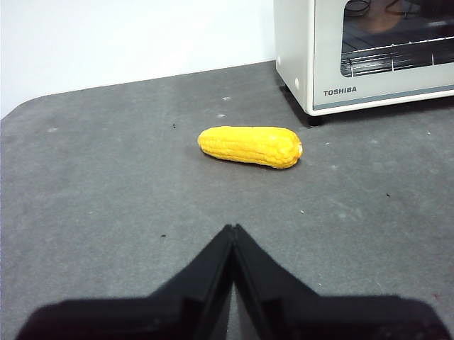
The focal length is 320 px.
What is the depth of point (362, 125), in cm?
42.9
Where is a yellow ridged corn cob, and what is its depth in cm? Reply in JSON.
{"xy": [265, 145], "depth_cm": 35.0}
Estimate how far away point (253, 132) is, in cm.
36.4
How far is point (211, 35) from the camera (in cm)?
70.3
